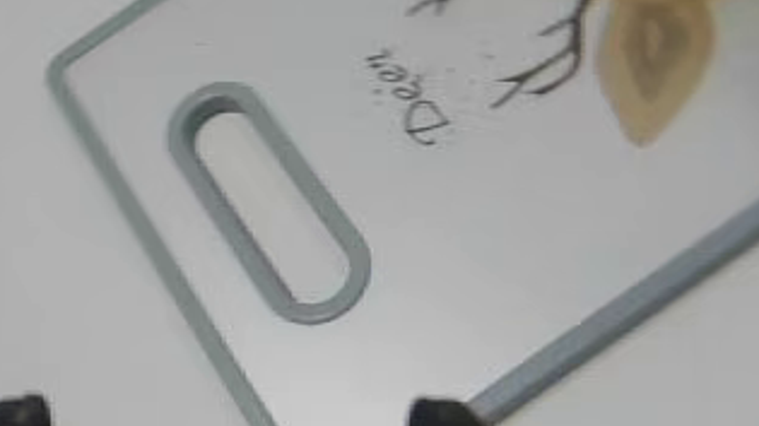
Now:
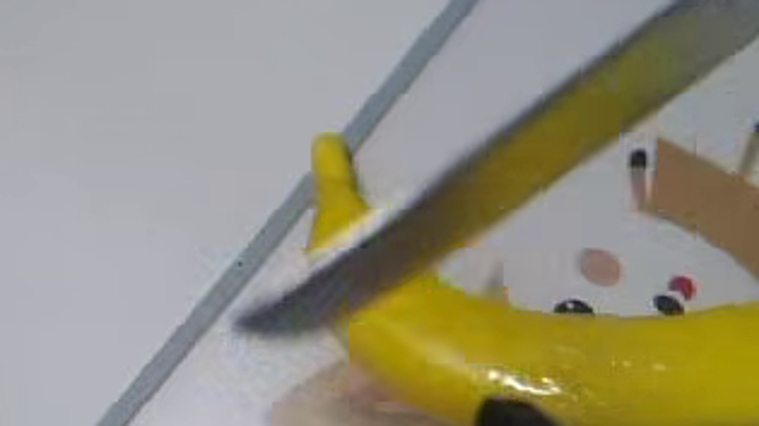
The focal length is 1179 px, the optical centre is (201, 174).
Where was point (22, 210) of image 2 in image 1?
out of view
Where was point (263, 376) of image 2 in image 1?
out of view
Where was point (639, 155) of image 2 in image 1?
out of view
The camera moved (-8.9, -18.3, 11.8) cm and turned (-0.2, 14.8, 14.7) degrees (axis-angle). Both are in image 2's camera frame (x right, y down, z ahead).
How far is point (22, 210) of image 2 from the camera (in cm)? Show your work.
In image 1: out of view, so can't triangulate
Estimated depth ≈ 39.8 cm
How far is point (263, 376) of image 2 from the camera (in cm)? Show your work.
In image 1: out of view, so can't triangulate
Estimated depth ≈ 35.7 cm
